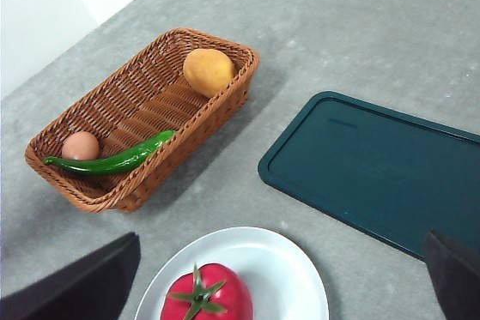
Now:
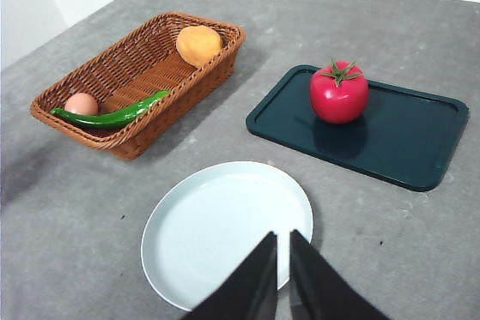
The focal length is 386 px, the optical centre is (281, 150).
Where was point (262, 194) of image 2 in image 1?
[271, 270]
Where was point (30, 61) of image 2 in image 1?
[40, 81]
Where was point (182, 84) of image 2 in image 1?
[185, 127]
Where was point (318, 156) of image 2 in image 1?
[340, 219]
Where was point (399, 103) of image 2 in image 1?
[443, 148]
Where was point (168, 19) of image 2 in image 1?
[177, 36]
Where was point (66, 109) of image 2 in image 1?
[64, 152]
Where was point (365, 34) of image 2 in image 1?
[403, 49]
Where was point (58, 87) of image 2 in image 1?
[56, 125]
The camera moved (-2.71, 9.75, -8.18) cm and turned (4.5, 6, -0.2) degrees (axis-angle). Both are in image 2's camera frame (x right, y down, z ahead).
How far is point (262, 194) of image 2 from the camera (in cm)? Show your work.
Match in image 1: (271, 270)
Lens distortion: small
With the camera's turn undone = (271, 270) rotated by (-4.5, -6, 0.2) degrees = (229, 305)
Parallax in y = 305 − 194 = 111 px
Pixels from centre = 305 − 150 = 155 px
Depth = (focal length × move down − pixels from centre × move ahead) ÷ parallax = (386 × 9.75 − 155 × (-8.18)) ÷ 111 = (3763.5 − (-1267.9)) ÷ 111 = 5031.4 ÷ 111 = 45.3 cm
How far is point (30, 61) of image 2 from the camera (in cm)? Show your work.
Match in image 1: (40, 81)
Lens distortion: small
With the camera's turn undone = (40, 81) rotated by (-4.5, -6, 0.2) degrees = (-17, 107)
Parallax in x = -17 − 30 = -47 px
Pixels from centre = -17 − 281 = -298 px
Depth = (focal length × move right − pixels from centre × move ahead) ÷ parallax = (386 × (-2.71) − (-298) × (-8.18)) ÷ (-47) = (-1046.06 − 2437.64) ÷ (-47) = -3483.7 ÷ (-47) = 74.1 cm
